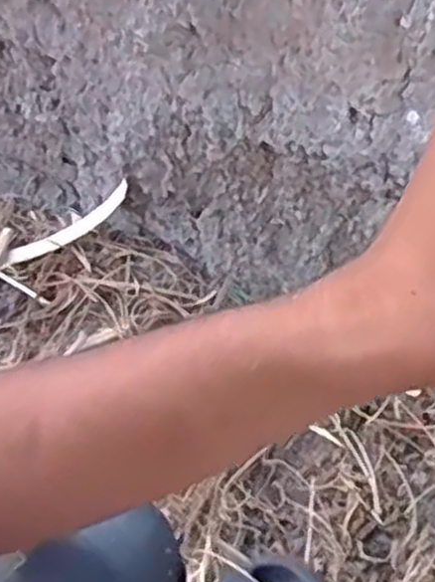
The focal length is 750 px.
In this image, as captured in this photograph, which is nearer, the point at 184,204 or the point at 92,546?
the point at 92,546

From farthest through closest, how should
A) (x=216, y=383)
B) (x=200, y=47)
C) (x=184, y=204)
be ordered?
1. (x=184, y=204)
2. (x=200, y=47)
3. (x=216, y=383)

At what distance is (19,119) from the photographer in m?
1.286

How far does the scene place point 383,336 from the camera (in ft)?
0.666

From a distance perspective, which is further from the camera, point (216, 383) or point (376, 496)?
point (376, 496)

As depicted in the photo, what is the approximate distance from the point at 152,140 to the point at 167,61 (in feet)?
0.486

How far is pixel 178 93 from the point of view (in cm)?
105.9

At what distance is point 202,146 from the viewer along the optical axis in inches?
43.18

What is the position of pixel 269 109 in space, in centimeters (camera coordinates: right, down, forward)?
(7.0, -24.5, 99.6)

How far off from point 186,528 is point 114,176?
569mm

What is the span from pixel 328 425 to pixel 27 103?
28.24 inches

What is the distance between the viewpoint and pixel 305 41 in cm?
91.4

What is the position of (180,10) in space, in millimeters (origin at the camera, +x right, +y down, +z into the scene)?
(-48, -364, 951)

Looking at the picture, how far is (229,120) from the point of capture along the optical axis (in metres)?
1.035

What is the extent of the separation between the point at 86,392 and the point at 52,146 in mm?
1091

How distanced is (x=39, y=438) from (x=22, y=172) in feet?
3.858

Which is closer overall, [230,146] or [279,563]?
[279,563]

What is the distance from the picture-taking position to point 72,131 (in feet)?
4.037

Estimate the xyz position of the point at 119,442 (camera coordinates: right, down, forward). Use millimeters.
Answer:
(-35, 53, 270)

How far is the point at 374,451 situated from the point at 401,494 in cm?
6.7

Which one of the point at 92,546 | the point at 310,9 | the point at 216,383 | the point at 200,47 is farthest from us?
the point at 200,47

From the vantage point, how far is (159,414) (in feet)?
0.839

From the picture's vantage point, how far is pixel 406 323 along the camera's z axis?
198 millimetres
